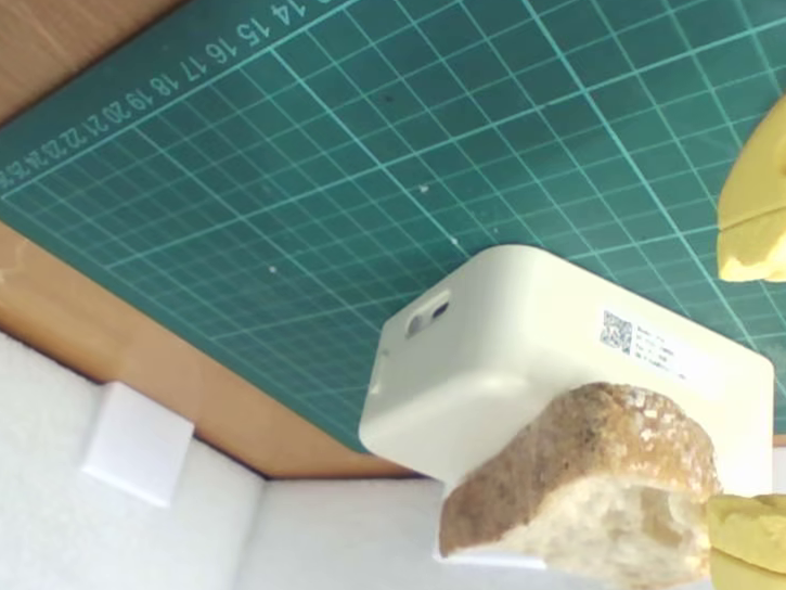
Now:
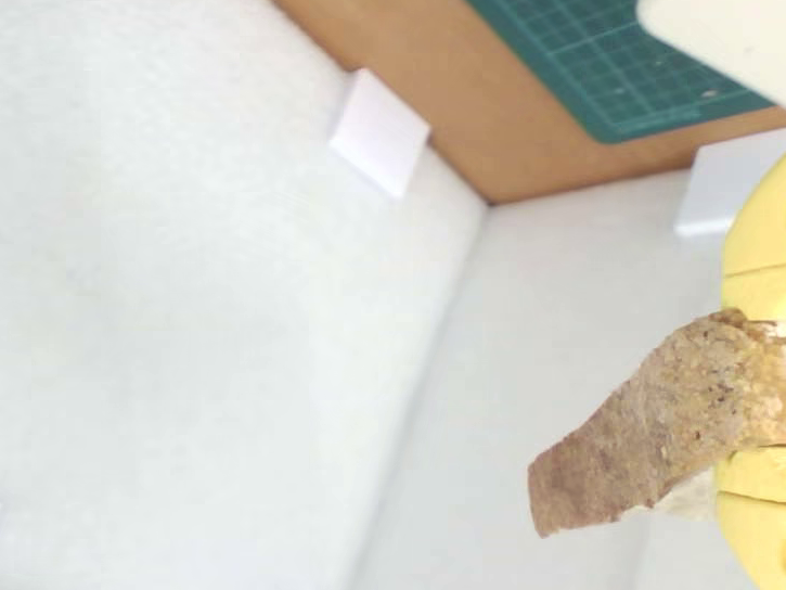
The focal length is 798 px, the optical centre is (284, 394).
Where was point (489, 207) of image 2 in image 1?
[265, 482]
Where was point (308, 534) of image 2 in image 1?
out of view
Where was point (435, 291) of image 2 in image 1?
[216, 585]
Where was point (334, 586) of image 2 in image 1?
out of view
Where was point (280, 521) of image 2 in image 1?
out of view
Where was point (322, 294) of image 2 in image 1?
out of view
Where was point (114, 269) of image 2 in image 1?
out of view
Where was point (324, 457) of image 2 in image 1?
out of view
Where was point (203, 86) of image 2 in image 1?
out of view
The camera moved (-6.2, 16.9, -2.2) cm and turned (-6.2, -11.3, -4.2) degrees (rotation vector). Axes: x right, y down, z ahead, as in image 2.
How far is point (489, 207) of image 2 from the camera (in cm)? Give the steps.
Same point in image 1: (265, 482)
Lens distortion: small
Without the rotation = (265, 482) rotated by (6.2, 11.3, 4.2) degrees = (420, 400)
Parallax in y = 400 - 207 = 193 px
Pixels from centre = 400 - 394 = 6 px
Depth = (focal length · move down - pixels from centre · move ahead) / parallax = (798 · 16.9 - 6 · (-2.2)) / 193 = (13486.2 - (-13.2)) / 193 = 13499.4 / 193 = 69.9 cm
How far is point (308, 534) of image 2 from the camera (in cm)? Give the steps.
Same point in image 1: out of view, so can't triangulate
Depth by eye ≈ 60.5 cm
